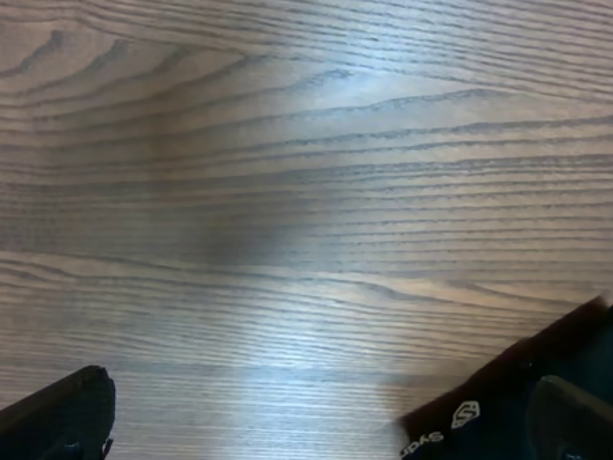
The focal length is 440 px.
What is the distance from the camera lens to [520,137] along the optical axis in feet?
0.84

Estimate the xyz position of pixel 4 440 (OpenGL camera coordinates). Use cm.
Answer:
(-4.4, -3.1, -6.5)

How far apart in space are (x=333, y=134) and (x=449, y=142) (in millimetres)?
69

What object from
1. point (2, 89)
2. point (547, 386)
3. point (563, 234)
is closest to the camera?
point (547, 386)

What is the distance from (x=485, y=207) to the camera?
0.27m

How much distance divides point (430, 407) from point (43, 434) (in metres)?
0.29

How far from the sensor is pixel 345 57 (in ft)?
0.78

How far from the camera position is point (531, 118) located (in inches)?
9.96

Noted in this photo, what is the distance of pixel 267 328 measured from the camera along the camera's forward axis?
28.6 centimetres

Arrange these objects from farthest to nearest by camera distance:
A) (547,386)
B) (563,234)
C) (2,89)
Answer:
1. (563,234)
2. (2,89)
3. (547,386)

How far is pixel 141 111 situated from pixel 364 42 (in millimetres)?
125

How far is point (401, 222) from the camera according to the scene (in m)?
0.27

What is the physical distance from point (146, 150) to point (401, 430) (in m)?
0.26

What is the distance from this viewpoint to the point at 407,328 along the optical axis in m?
0.29

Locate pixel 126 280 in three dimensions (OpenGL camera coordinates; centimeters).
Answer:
(-10.8, -3.1, -26.9)

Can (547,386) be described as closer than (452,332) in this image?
Yes

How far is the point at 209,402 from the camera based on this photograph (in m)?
0.30

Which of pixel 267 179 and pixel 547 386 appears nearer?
pixel 547 386

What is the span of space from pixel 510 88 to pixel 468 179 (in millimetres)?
56

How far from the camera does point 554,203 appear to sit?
27.1 centimetres

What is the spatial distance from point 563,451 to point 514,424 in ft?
0.76

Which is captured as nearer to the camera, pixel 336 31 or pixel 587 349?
pixel 336 31

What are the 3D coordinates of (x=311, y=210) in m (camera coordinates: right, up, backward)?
(0.004, 0.012, -0.263)
